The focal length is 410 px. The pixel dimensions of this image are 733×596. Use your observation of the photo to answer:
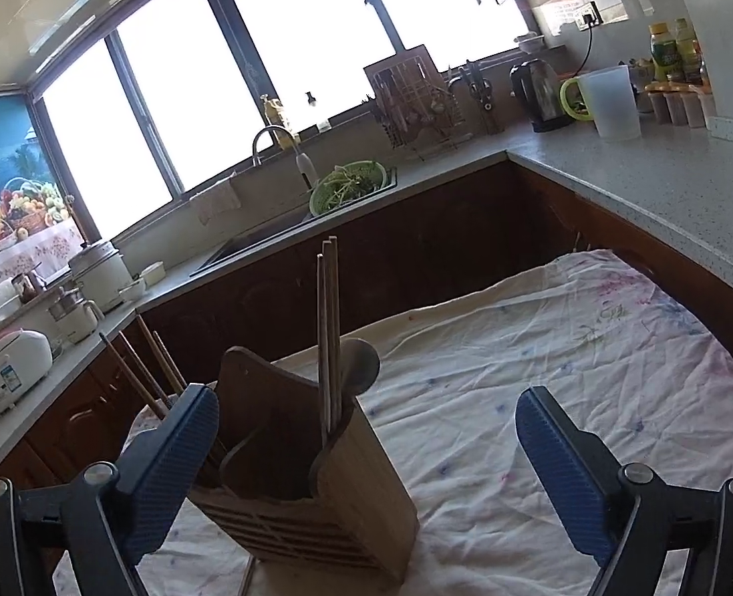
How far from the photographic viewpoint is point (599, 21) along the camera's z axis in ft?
3.337

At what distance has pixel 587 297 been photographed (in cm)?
43.2

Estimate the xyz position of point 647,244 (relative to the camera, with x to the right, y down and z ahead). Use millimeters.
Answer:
(388, -69, 468)

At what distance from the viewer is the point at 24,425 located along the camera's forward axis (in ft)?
2.642

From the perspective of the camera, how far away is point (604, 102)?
0.718 m

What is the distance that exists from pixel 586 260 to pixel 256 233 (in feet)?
4.716

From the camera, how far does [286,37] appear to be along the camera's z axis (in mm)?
1632

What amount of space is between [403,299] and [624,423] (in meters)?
1.056

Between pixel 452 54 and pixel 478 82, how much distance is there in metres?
0.404

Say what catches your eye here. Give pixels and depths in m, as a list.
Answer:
- spoon (364, 365): 0.248 m

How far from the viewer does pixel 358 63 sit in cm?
166.2

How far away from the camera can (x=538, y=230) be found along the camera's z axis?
3.575 ft

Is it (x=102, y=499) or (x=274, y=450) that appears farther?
(x=274, y=450)

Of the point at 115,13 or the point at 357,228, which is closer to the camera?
the point at 357,228

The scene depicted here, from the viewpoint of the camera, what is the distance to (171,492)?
8.2 cm

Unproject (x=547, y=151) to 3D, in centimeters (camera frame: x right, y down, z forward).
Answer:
(44.4, -35.2, 89.1)

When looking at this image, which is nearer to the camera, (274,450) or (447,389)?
(274,450)

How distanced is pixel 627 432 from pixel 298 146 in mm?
1595
